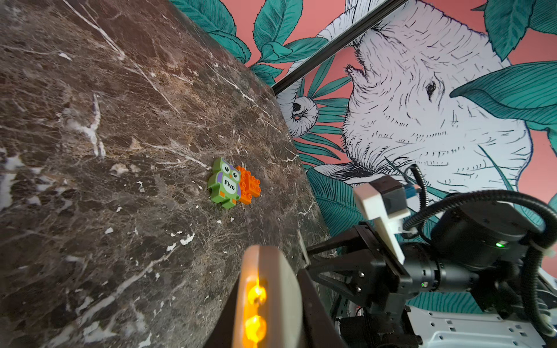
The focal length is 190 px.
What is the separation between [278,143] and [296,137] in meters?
0.24

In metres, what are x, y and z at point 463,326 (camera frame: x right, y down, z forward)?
(0.343, 0.266, 0.351)

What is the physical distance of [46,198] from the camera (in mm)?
150

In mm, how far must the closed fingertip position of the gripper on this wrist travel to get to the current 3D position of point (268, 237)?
293

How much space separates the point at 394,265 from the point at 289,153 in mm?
487

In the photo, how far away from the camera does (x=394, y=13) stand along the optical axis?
69.2 cm

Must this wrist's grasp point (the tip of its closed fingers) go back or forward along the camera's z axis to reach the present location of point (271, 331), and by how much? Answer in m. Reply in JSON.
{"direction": "back", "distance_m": 0.041}

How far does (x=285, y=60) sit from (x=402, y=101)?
44.1 centimetres

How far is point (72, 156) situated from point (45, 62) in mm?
92

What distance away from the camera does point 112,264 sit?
0.17 meters

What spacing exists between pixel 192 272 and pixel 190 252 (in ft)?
0.07

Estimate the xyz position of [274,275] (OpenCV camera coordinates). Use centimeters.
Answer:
(0.1, 3.3, 6.4)

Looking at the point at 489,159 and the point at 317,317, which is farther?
the point at 489,159

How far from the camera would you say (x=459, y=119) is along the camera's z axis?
1.933 feet

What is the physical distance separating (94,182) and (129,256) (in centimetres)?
7.1

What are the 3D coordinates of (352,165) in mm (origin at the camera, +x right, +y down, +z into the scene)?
(299, -8, 729)

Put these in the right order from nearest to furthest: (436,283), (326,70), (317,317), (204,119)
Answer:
(317,317) < (436,283) < (204,119) < (326,70)

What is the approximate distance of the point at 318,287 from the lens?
0.47 metres

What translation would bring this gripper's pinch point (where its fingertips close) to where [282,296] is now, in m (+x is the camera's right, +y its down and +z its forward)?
(0.004, -0.014, -0.035)

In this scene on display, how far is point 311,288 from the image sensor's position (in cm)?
7.7

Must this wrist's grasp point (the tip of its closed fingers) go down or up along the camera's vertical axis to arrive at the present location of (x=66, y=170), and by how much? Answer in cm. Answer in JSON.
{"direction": "up", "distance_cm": 4.9}

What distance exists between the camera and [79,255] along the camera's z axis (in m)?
0.15

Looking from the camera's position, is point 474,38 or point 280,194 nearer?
point 280,194

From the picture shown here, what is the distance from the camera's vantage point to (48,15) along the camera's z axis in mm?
202

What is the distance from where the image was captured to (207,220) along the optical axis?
0.890ft

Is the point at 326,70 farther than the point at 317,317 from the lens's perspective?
Yes

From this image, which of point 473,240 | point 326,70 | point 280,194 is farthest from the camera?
point 326,70
